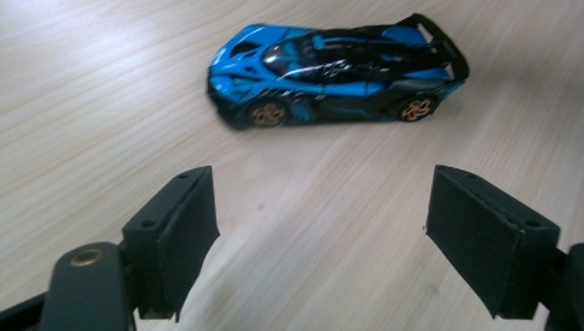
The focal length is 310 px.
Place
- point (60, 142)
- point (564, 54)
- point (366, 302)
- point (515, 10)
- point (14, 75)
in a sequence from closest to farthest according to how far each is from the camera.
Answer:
1. point (366, 302)
2. point (60, 142)
3. point (14, 75)
4. point (564, 54)
5. point (515, 10)

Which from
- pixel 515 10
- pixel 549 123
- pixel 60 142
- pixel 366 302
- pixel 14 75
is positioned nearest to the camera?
pixel 366 302

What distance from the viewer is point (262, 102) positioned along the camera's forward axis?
160mm

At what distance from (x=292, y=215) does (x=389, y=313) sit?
0.195 ft

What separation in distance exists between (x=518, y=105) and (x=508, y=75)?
3.3 centimetres

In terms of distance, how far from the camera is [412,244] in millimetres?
148

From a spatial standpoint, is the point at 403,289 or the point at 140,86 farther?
the point at 140,86

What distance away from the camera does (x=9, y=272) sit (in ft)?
0.40

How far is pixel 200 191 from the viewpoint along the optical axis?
80 millimetres

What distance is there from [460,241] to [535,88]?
21.7 cm

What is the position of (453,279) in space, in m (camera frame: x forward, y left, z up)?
(0.140, -0.074, -0.052)

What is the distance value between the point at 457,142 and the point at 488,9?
188mm

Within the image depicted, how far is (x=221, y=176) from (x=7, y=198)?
0.310 feet

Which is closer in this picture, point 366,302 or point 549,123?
point 366,302

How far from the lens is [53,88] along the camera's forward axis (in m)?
0.17

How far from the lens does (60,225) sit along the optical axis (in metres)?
0.13

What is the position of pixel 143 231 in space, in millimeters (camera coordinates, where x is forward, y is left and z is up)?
(61, 30, -13)

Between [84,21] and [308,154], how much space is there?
0.18 m

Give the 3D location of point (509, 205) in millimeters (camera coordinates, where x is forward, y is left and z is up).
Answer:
(71, -51, -9)

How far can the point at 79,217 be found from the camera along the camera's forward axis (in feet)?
0.45

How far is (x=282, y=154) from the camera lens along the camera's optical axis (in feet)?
0.55

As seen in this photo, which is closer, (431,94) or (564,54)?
(431,94)

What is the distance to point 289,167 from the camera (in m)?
0.16
